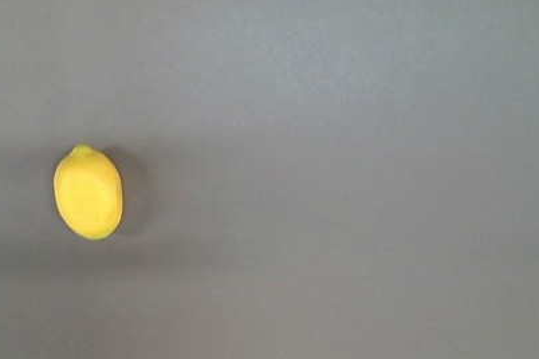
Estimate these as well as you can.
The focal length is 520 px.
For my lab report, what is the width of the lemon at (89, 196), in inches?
Maybe 2.4 inches.
